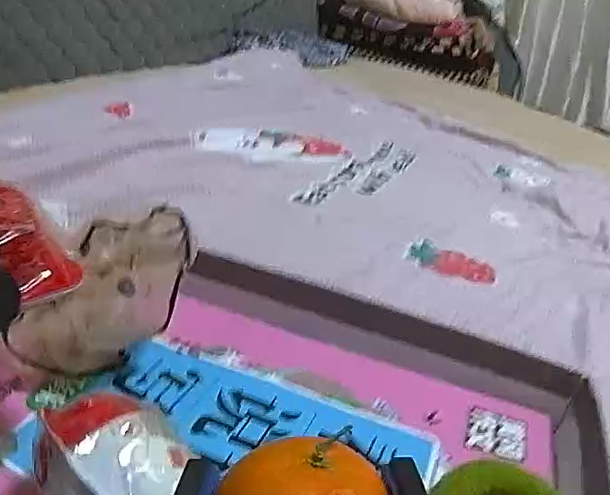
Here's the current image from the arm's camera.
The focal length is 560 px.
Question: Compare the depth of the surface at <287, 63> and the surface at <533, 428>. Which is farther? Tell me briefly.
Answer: Probably the surface at <287, 63>.

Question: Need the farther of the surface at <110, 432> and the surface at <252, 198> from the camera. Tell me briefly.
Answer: It would be the surface at <252, 198>.

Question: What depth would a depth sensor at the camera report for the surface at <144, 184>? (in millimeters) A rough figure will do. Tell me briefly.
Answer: Roughly 468 mm.

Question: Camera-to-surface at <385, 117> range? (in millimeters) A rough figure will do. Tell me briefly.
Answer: I'd estimate 849 mm.

